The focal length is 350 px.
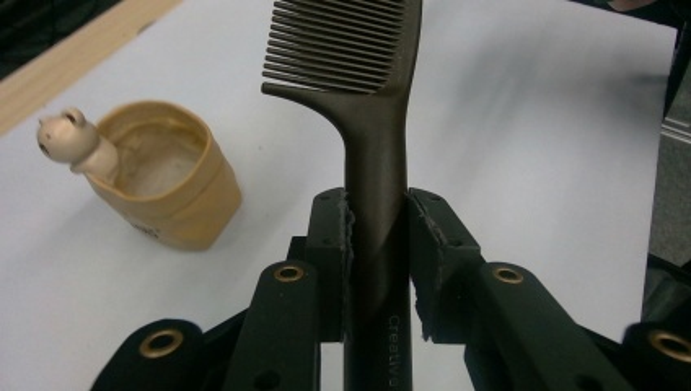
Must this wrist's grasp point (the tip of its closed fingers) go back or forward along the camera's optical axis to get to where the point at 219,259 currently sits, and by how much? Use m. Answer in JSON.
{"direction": "forward", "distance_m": 0.133}

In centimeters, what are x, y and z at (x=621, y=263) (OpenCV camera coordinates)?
(19.6, 4.8, 24.7)

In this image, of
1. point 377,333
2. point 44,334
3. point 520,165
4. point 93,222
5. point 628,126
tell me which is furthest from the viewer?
point 628,126

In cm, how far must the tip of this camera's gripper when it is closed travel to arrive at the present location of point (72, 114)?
16.5

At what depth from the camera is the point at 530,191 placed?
276mm

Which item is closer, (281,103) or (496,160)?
(496,160)

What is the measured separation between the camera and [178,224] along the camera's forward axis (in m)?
0.21

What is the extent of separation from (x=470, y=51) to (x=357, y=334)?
352 millimetres

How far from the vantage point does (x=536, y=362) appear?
46mm

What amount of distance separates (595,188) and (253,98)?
0.30m

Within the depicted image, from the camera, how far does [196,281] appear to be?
0.24 meters

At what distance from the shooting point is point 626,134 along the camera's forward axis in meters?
0.31

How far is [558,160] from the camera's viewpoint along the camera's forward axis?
0.29 m

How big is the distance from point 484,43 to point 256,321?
1.286ft

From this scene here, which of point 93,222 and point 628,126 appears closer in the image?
point 93,222

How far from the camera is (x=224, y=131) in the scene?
306 millimetres

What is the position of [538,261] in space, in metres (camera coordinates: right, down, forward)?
(0.137, 0.047, 0.246)

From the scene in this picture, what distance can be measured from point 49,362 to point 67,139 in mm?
141

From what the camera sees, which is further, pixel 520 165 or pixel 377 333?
pixel 520 165

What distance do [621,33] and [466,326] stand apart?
1.485 feet

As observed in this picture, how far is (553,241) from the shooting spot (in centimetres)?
25.4

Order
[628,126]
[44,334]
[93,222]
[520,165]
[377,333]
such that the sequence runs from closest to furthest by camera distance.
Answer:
[377,333] → [44,334] → [93,222] → [520,165] → [628,126]

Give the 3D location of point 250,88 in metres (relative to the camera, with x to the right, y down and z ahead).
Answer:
(-0.088, -0.100, 0.332)

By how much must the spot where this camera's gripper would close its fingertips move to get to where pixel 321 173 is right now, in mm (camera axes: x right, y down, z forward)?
(-28, -24, 170)

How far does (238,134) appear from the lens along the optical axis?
303mm

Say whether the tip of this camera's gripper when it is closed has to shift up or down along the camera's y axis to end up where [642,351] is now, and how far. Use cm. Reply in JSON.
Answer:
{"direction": "down", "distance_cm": 1.8}

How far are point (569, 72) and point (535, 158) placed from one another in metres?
0.12
